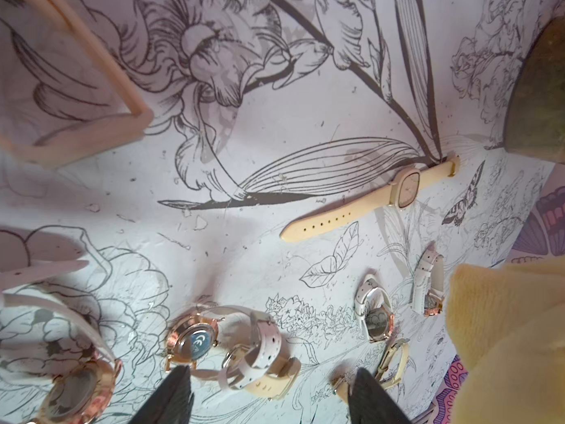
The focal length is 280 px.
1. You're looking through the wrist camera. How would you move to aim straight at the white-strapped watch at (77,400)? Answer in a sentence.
It needs 3.2 in to the left and 1.0 in down.
